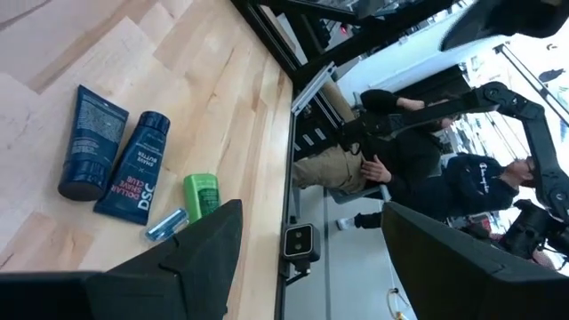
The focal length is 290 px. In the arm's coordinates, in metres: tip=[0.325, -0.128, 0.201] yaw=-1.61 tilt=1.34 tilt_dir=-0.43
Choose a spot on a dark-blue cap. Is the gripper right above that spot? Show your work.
Dark-blue cap: pixel (153, 119)
Where the gripper would land: (49, 302)
Error right in the image ≈ -0.010 m (measured parallel to the ground, though from here the point appears right of the landing spot)
Error up in the image ≈ 0.157 m
Image right, in the arm's axes = (cos(yaw), sin(yaw)) = (cos(-1.61), sin(-1.61)) = (-0.039, -0.999)
Image up, in the arm's axes = (-sin(yaw), cos(yaw)) = (0.999, -0.039)
Move = error right * image right + error up * image up = -0.010 * (-0.039, -0.999) + 0.157 * (0.999, -0.039) = (0.157, 0.004) m
New position = tip + move = (0.325, -0.128) + (0.157, 0.004) = (0.482, -0.124) m
Distance to move = sqrt(0.157^2 + 0.004^2) = 0.157 m
Lined up (within 0.02 m)? 0.157 >= 0.02, so no
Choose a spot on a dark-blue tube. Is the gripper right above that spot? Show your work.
Dark-blue tube: pixel (125, 203)
Where the gripper would land: (49, 302)
Error right in the image ≈ 0.011 m
Error up in the image ≈ 0.081 m
Image right, in the arm's axes = (cos(yaw), sin(yaw)) = (cos(-1.61), sin(-1.61)) = (-0.039, -0.999)
Image up, in the arm's axes = (-sin(yaw), cos(yaw)) = (0.999, -0.039)
Move = error right * image right + error up * image up = 0.011 * (-0.039, -0.999) + 0.081 * (0.999, -0.039) = (0.080, -0.014) m
New position = tip + move = (0.325, -0.128) + (0.080, -0.014) = (0.405, -0.142) m
Distance to move = sqrt(0.080^2 + (-0.014)^2) = 0.081 m
Lined up (within 0.02 m)? 0.081 >= 0.02, so no
